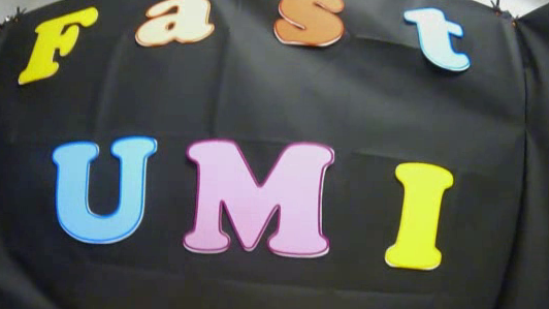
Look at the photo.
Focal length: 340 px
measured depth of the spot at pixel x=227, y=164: 32.7 in
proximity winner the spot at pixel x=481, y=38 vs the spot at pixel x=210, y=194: the spot at pixel x=210, y=194
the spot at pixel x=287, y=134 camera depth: 33.3 in
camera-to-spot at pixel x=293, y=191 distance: 32.2 in
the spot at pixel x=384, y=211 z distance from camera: 31.9 in
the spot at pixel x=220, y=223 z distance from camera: 31.6 in
